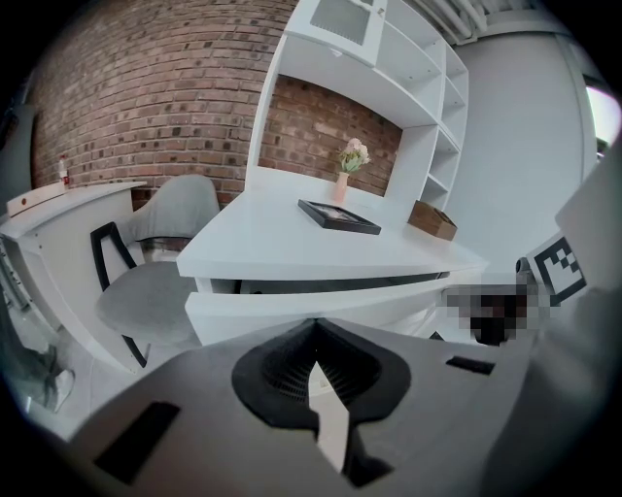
The camera's distance to the spot at (285, 311) comes out to ten centimetres.
The spot at (317, 221) appears at a camera distance of twenty-three centimetres.
The distance from the spot at (348, 153) to the spot at (285, 311) is seventy centimetres.
The camera's distance to the spot at (356, 187) comes out to eighty-one centimetres.
